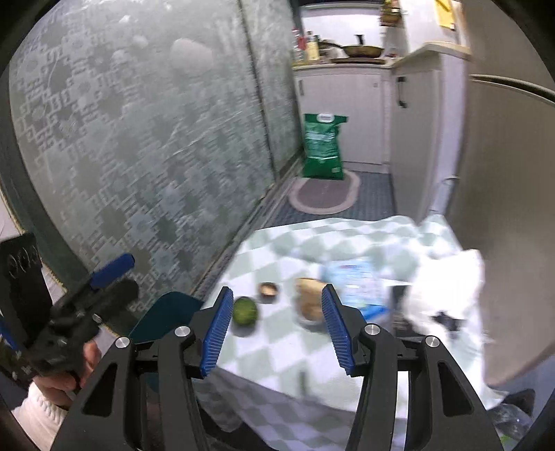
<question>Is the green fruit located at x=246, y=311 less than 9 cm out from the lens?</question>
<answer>No.</answer>
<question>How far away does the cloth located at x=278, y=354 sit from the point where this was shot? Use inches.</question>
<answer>6.3 in.</answer>
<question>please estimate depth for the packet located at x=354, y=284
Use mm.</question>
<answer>181 mm.</answer>
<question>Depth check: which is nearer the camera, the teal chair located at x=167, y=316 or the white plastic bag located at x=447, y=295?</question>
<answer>The white plastic bag.</answer>
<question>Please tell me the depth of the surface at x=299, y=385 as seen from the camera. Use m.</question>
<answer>0.133 m.</answer>
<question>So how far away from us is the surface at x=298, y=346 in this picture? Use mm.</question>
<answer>167 mm.</answer>
